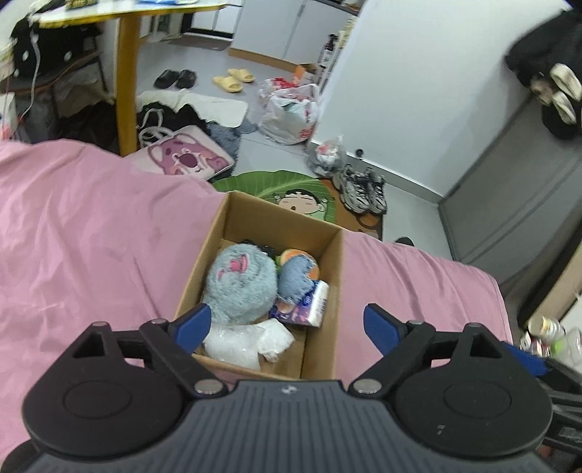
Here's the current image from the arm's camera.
depth check: pixel x=341, y=274 vs pixel x=305, y=151, which is farther
=> Pixel x=305, y=151.
I want to know how far pixel x=358, y=166 is from the camera.
=> Pixel x=358, y=166 sits about 1.31 metres away.
What's the range from the camera to pixel x=299, y=31?
=> Looks like 1.74 metres.
